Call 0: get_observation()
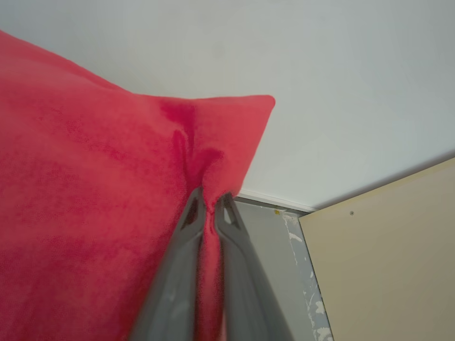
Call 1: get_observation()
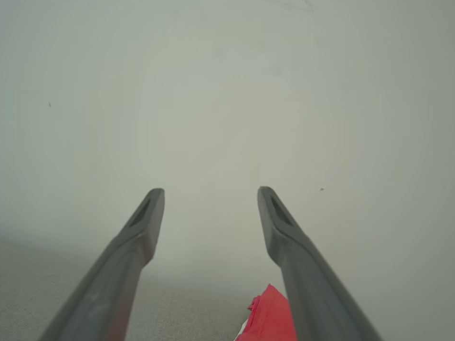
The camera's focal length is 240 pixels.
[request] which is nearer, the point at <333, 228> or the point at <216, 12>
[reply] The point at <216, 12>
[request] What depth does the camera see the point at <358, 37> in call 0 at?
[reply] 0.327 m
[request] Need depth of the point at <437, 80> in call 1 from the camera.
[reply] 0.433 m
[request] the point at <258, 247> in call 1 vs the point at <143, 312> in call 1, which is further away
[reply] The point at <258, 247> in call 1
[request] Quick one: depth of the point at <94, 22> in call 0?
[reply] 0.272 m
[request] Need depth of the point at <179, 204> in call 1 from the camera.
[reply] 0.498 m
